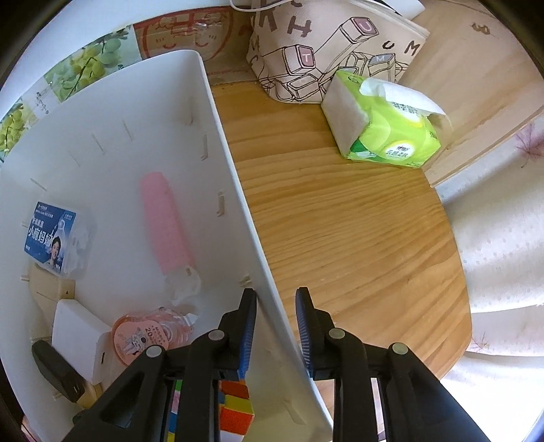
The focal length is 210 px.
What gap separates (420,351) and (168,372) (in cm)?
29.6

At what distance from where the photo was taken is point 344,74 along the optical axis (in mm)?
184

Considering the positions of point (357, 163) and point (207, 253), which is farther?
point (357, 163)

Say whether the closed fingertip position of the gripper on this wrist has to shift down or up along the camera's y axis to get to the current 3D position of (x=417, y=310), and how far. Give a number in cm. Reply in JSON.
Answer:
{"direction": "down", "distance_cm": 5.6}

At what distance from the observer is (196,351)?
0.069 m

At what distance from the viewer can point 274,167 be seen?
22.1 centimetres

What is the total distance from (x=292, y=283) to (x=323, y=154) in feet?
0.508

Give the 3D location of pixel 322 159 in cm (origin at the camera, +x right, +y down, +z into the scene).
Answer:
(5.5, -9.4, 23.2)

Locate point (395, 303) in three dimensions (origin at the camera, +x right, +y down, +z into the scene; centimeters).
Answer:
(14.3, 7.7, 21.4)

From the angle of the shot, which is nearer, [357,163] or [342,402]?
[342,402]

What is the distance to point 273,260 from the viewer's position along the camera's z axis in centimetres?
20.2

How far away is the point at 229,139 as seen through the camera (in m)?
0.219

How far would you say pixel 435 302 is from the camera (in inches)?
8.78

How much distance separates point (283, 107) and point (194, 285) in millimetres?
241

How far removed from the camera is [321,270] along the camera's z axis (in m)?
0.208

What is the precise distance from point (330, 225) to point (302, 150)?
0.094 m

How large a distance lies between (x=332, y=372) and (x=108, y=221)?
0.769 ft

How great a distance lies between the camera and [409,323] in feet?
0.695

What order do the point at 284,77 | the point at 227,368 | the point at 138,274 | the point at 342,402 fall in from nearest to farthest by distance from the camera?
the point at 342,402 → the point at 227,368 → the point at 138,274 → the point at 284,77

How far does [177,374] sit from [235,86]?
0.323 meters

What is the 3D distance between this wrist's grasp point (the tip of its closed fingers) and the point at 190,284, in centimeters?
8.8

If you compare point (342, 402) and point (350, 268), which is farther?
point (350, 268)

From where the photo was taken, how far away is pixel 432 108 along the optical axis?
0.495 feet

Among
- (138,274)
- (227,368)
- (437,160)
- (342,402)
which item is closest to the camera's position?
(342,402)

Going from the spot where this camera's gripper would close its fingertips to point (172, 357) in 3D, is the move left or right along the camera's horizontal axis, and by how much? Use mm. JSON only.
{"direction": "left", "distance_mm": 43}

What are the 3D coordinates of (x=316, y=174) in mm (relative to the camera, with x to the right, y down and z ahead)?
(45, -73, 227)

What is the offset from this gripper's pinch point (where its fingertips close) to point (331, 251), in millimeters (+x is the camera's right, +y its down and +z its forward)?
(56, -24, 84)
